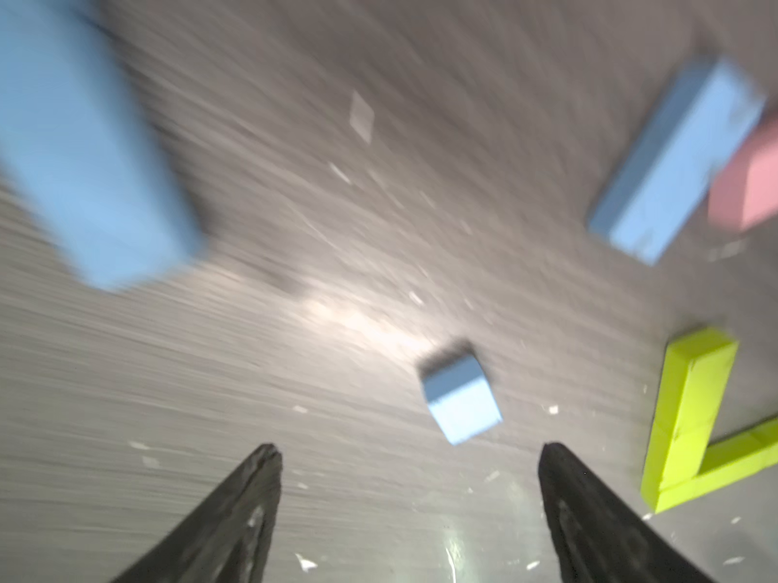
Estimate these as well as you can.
Could you tell me the width of the small light blue cube near (461, 391)? Use centimetres. Reply in plain English.
It's about 2.8 centimeters across.
Straight-line distance, the long light blue rectangular block near (56, 135) to the small light blue cube near (461, 391)? Use centimetres. Reply in plain English.
I get 14.9 centimeters.
Where along the depth axis is the long light blue rectangular block near (56, 135), counting from the camera? Use centimetres. Reply in plain English.
Approximately 7.9 centimeters.
Tell me the distance between the camera and the small light blue cube near (461, 391). Use centimetres. Reply in plain English.
14.3 centimeters, roughly.
